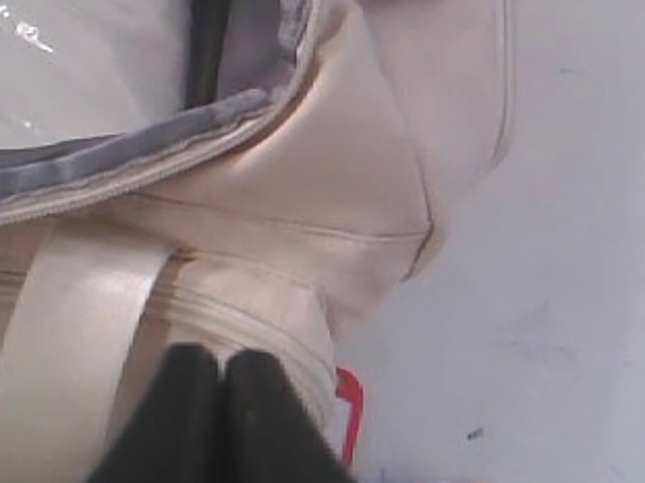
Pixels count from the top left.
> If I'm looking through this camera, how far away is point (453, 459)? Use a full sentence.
The depth of point (453, 459) is 41.7 centimeters.
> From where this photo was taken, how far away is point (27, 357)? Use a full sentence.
Along the camera's viewing axis, point (27, 357) is 29.3 centimeters out.
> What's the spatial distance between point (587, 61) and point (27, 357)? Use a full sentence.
Going straight from point (587, 61) to point (27, 357) covers 32.7 centimeters.
